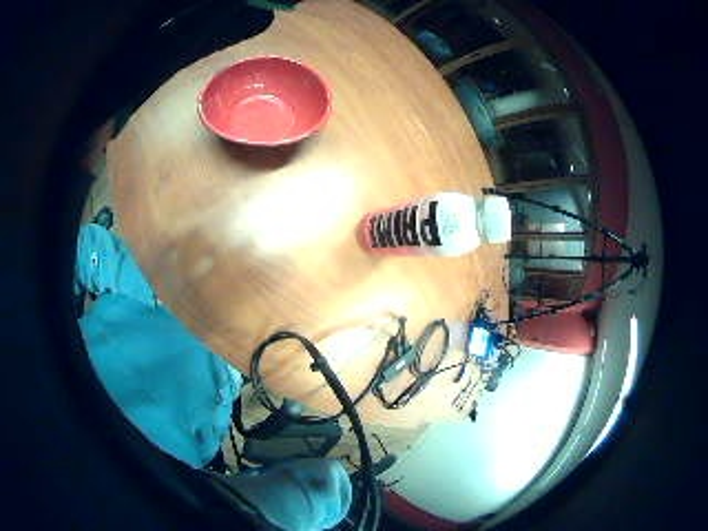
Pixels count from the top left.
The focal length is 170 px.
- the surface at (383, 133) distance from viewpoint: 0.281 metres
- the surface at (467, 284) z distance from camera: 0.465 metres
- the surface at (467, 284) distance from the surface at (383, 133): 0.480 metres
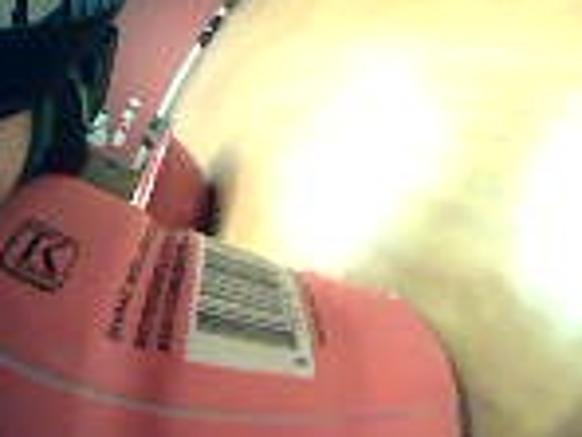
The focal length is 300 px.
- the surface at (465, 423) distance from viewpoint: 0.052 metres
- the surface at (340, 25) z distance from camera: 0.170 metres
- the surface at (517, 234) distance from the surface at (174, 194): 0.213 metres
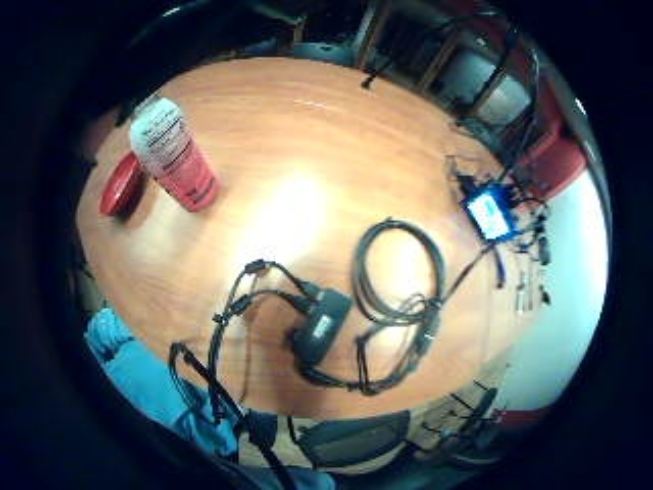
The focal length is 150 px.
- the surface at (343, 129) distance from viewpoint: 0.271 metres
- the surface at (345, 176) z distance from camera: 0.237 metres
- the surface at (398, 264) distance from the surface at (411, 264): 0.022 metres
